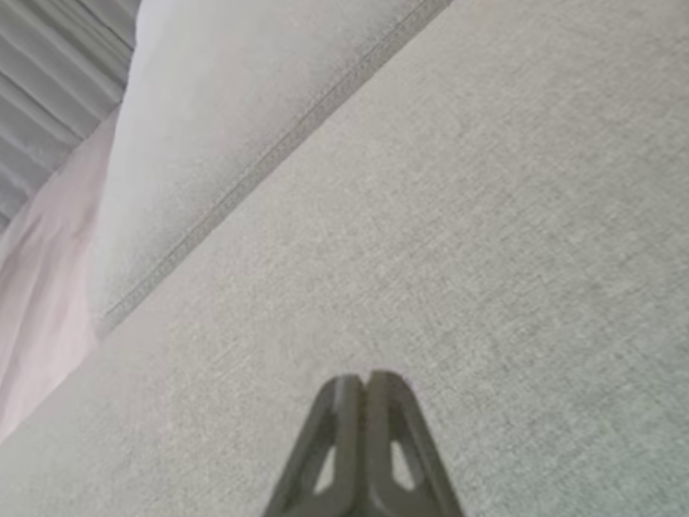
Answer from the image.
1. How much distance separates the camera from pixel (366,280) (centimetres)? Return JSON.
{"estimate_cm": 24.5}
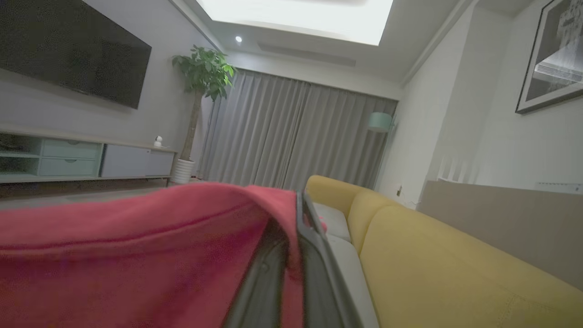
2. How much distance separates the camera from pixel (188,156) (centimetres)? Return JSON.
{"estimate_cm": 329.2}
